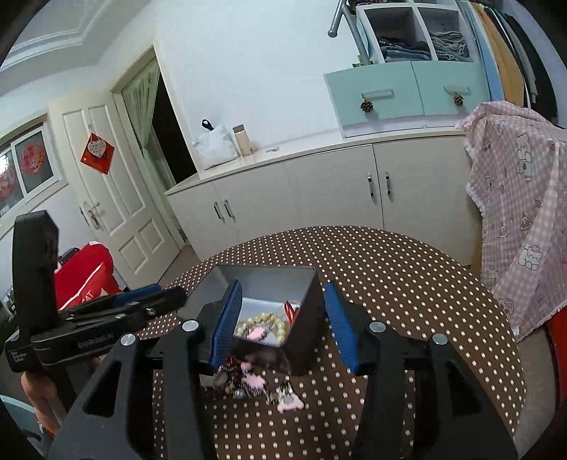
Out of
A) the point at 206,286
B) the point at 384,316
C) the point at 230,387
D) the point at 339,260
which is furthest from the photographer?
the point at 339,260

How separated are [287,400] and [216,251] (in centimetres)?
119.5

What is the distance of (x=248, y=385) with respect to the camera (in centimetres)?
17.8

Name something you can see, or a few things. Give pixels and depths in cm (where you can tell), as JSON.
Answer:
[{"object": "white door", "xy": [117, 205], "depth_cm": 149.9}, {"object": "pink charm", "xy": [257, 333], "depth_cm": 23.5}, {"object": "red bag", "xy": [85, 276]}]

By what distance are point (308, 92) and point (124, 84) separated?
1.89m

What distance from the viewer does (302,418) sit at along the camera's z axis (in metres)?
0.14

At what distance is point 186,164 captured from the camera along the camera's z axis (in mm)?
2014

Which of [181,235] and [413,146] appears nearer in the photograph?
[413,146]

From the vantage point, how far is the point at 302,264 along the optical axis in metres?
0.33

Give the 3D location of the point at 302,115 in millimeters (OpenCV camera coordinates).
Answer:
(114, -662, 1129)

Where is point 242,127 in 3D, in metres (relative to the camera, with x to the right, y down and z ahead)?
(-0.232, -0.605, 1.166)

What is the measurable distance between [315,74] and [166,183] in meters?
1.90

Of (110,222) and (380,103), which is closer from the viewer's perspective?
(380,103)

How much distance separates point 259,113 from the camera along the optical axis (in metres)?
1.19

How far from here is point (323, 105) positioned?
106.1 centimetres

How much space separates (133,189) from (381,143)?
6.675 feet

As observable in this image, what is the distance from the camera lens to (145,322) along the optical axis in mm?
124

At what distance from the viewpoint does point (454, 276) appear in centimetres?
20.3
